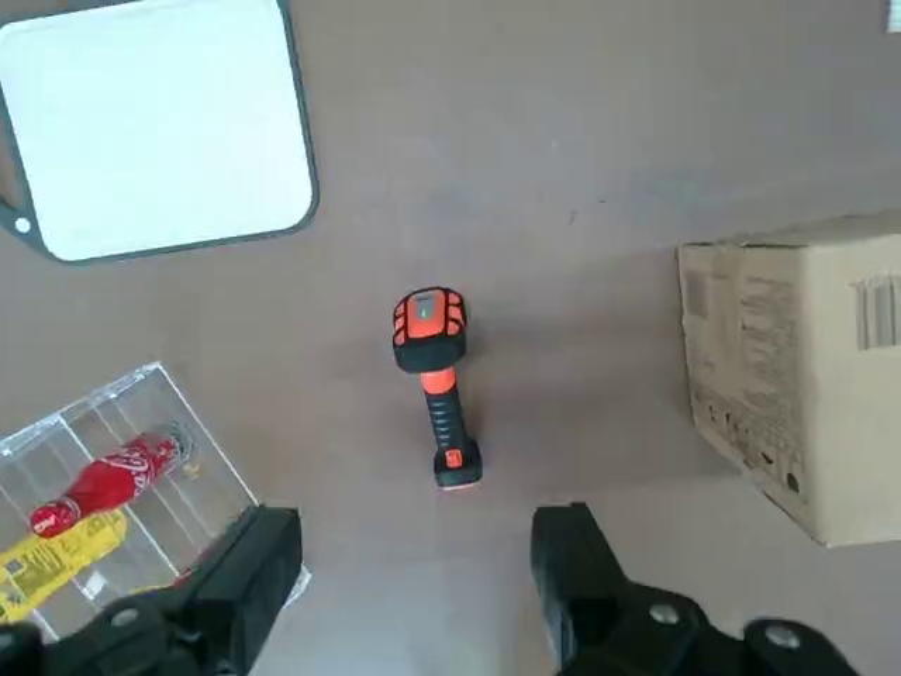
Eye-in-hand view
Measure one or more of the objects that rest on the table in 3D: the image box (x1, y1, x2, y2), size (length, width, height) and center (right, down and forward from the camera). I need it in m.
orange and black scanner: [393, 287, 483, 490]; [0.198, 0.068, 0.098]; [-0.002, 0.050, 0.545] m

